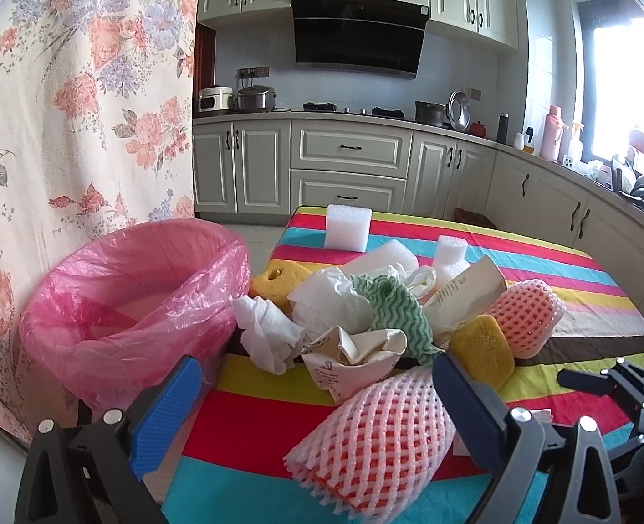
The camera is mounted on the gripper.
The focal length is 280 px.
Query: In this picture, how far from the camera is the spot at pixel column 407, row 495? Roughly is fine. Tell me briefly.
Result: I'd say 0.1 m.
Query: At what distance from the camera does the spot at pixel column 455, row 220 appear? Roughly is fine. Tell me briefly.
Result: 1.7 m.
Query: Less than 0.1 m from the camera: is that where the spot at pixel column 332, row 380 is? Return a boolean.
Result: False
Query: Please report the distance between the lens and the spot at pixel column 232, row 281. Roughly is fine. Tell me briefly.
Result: Looks like 0.2 m.
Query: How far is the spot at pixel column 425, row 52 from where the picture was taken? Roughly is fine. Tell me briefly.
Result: Roughly 1.6 m from the viewpoint.
